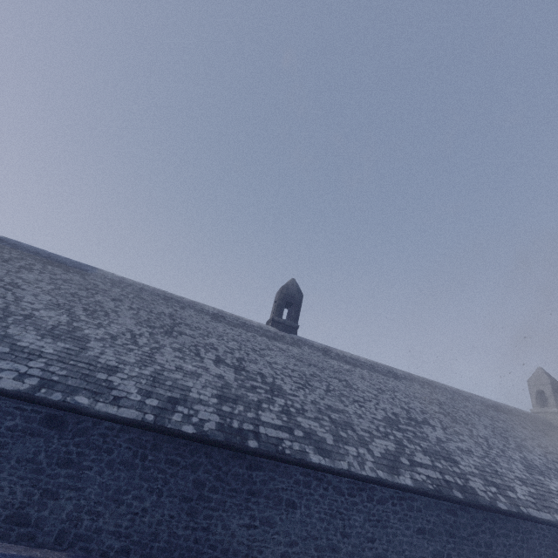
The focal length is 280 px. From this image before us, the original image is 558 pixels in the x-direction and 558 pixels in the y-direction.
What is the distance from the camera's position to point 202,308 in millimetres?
16266

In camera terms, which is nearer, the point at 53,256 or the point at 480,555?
the point at 480,555

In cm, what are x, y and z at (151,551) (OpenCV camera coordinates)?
(-320, 682, 699)

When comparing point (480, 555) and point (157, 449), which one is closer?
point (157, 449)

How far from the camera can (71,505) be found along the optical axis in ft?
22.5

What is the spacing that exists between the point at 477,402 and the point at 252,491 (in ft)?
60.9

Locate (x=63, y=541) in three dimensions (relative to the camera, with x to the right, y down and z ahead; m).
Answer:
(-5.08, 6.19, 6.57)

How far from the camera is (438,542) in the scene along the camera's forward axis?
365 inches

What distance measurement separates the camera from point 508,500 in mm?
10898

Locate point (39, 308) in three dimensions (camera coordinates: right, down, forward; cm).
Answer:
(-904, 110, 1054)

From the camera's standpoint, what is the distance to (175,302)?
15664 mm

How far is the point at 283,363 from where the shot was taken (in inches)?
561

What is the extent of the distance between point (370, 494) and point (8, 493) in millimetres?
9972

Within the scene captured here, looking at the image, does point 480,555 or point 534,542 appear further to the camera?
point 534,542

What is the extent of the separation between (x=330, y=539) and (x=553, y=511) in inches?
404

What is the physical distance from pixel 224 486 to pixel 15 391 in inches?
242

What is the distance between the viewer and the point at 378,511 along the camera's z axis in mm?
9078

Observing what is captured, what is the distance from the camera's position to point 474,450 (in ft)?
43.7

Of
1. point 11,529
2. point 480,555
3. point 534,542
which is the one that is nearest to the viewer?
point 11,529

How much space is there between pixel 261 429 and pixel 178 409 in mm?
2820

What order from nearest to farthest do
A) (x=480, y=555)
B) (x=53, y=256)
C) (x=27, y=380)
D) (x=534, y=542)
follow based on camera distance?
(x=27, y=380) → (x=480, y=555) → (x=534, y=542) → (x=53, y=256)

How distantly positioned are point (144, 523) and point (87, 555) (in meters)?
1.24

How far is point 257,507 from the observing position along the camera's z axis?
8062 millimetres
